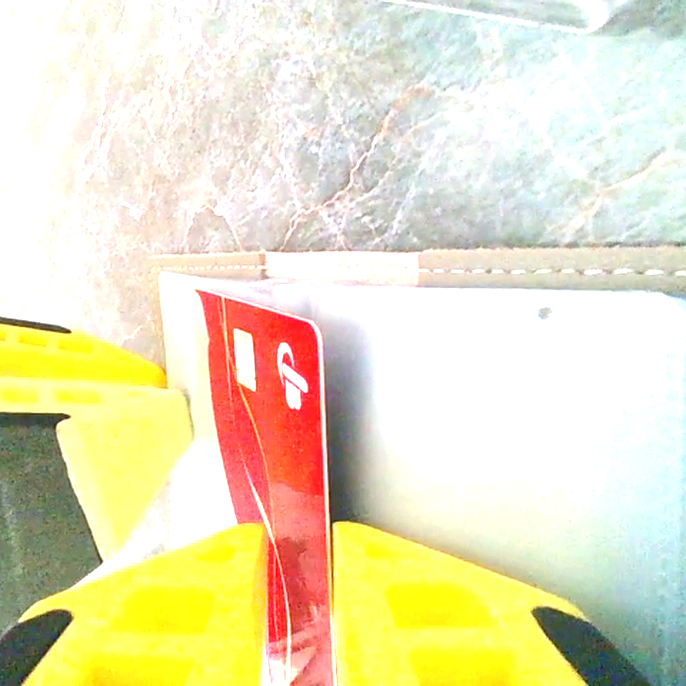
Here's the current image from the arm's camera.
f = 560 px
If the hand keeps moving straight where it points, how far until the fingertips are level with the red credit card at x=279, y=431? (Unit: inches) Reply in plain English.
The red credit card at x=279, y=431: 0.5 inches.

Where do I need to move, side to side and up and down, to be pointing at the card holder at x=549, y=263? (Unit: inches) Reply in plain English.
The move is 1.3 inches to the right and 1.9 inches up.

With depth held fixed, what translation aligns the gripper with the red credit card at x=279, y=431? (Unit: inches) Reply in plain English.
Approximately 0.1 inches to the left and 0.6 inches up.

